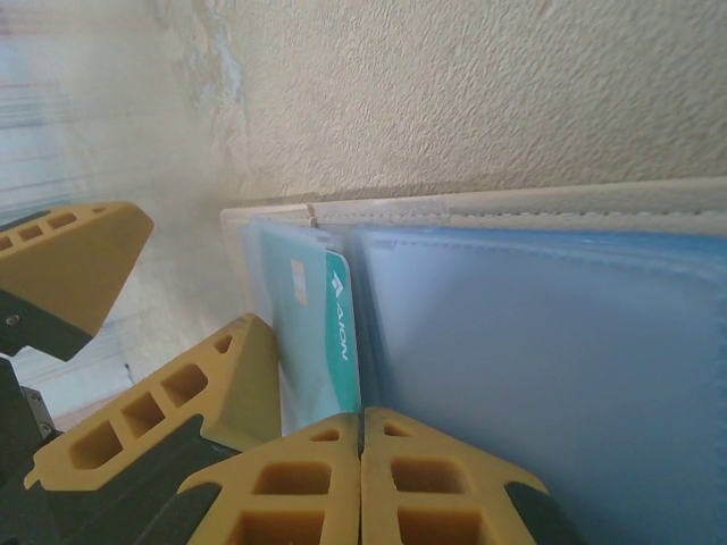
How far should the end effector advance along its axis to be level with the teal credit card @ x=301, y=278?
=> 3.0 cm.
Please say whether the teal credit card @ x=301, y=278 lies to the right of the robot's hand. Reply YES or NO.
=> NO.
